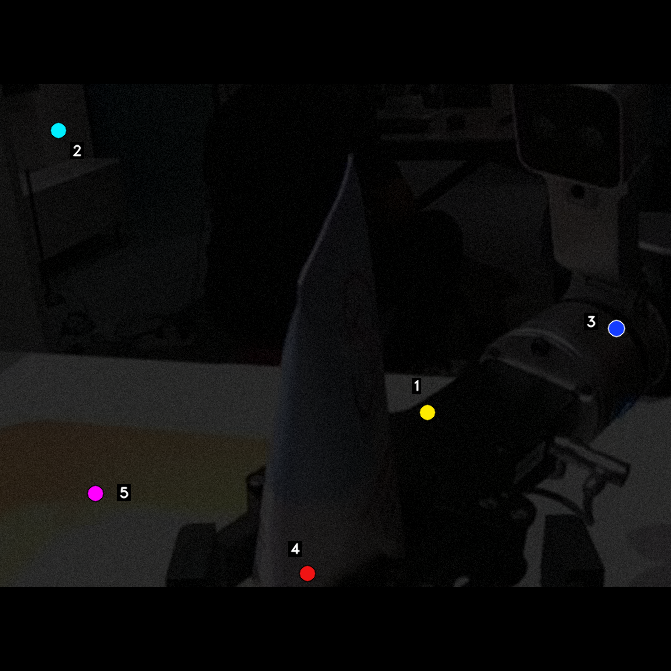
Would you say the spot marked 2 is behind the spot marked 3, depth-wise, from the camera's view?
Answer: Yes.
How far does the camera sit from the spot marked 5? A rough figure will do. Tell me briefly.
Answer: Looks like 649mm.
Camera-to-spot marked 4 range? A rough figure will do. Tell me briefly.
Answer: Maybe 214mm.
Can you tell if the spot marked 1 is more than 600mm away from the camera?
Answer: No.
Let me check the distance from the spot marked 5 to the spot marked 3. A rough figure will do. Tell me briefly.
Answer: Best guess: 447mm.
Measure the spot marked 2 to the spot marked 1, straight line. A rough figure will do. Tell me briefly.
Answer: Roughly 3792mm.
